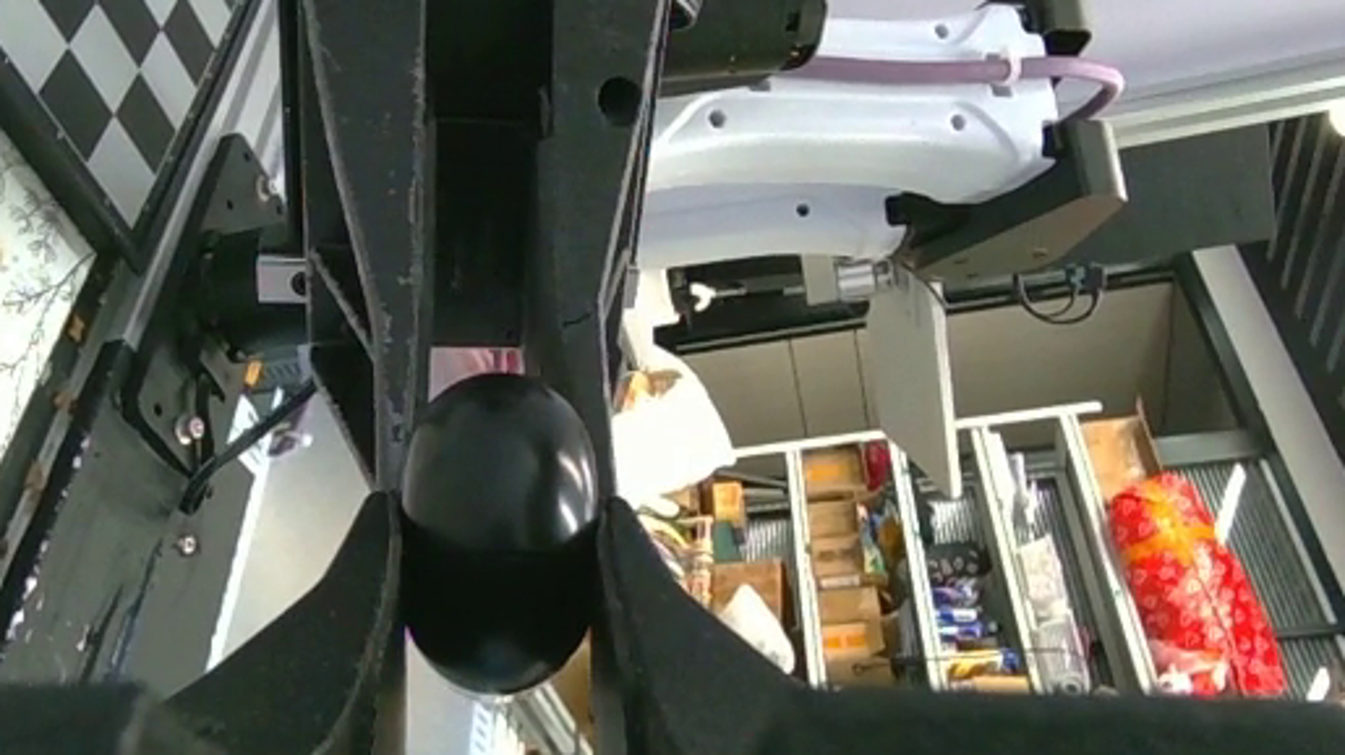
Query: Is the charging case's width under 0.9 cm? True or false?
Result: false
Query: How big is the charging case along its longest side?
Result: 3.7 cm
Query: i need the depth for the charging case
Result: 12.7 cm
